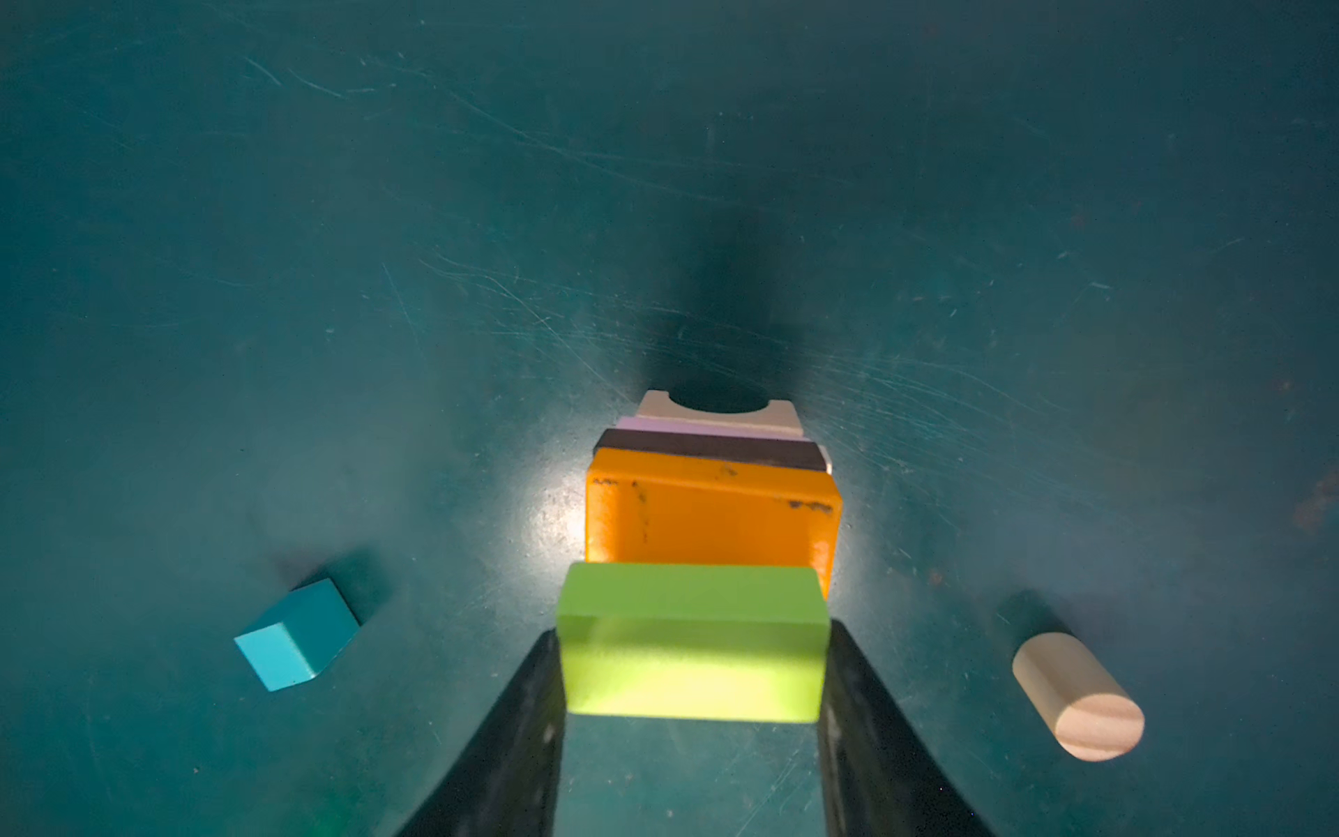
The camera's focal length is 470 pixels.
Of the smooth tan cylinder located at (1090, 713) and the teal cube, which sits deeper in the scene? teal cube
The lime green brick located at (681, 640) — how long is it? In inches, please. 2
